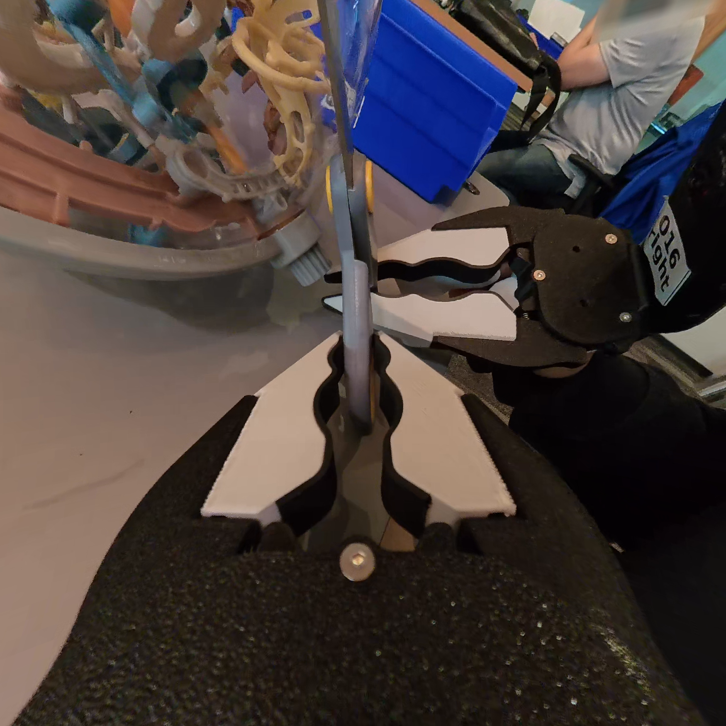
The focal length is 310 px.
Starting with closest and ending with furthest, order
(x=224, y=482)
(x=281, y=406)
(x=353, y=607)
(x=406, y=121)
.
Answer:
(x=353, y=607)
(x=224, y=482)
(x=281, y=406)
(x=406, y=121)

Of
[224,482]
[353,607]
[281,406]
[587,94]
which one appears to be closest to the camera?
[353,607]

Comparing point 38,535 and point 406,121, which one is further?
point 406,121

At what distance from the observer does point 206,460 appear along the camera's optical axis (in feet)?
0.24

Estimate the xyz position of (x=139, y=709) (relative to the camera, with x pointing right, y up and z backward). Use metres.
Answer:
(-0.027, -0.042, -0.037)

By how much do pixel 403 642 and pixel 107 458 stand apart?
0.413ft

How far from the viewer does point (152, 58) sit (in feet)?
0.25

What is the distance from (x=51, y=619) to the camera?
0.299ft

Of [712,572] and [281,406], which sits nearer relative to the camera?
[281,406]

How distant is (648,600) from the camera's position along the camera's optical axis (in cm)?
17.5

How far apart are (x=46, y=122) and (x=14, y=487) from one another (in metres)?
0.11

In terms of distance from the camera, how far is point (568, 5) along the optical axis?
1.73m

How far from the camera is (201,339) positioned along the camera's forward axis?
15.7cm

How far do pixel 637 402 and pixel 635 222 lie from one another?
1.66 metres

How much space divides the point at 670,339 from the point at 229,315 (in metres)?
3.31

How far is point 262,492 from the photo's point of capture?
0.218 feet

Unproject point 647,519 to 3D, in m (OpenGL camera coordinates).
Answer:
(0.221, -0.122, -0.245)

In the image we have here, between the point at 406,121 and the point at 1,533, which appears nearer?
the point at 1,533

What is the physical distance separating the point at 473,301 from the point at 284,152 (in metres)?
0.11

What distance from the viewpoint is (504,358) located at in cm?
15.3

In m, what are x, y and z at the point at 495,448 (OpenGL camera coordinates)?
(0.033, -0.021, -0.078)

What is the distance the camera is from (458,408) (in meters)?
0.09

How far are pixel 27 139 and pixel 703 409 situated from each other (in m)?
0.40
